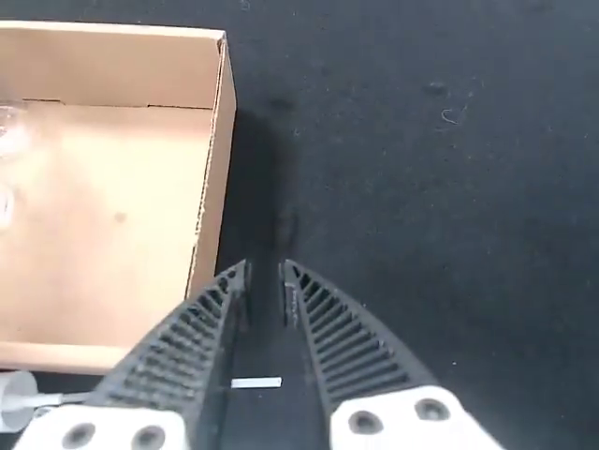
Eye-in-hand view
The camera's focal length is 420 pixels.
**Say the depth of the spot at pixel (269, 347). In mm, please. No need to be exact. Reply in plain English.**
The spot at pixel (269, 347) appears at a camera distance of 190 mm.

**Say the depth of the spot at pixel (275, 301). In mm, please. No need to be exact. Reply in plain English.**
The spot at pixel (275, 301) appears at a camera distance of 199 mm.

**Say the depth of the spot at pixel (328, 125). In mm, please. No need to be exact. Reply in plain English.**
The spot at pixel (328, 125) appears at a camera distance of 239 mm.

